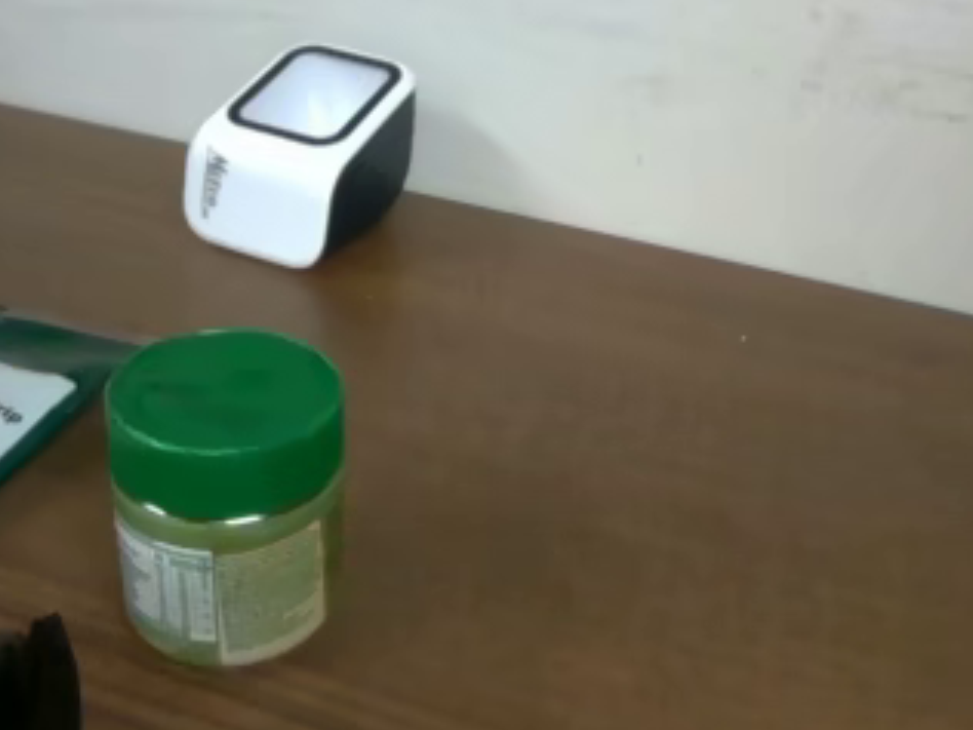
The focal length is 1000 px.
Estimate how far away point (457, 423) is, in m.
0.432
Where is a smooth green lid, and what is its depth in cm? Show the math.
Pixel: (229, 392)
Edges: (109, 430), (339, 418)
Size in the image = √((339 − 109)² + (430 − 418)²) = 230 px
Real size ≈ 6.1 cm
Distance = focal length × real size ÷ size in the image = 1000 × 6.1 ÷ 230 = 26.5 cm
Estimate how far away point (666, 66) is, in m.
0.574
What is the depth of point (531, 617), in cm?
33.8
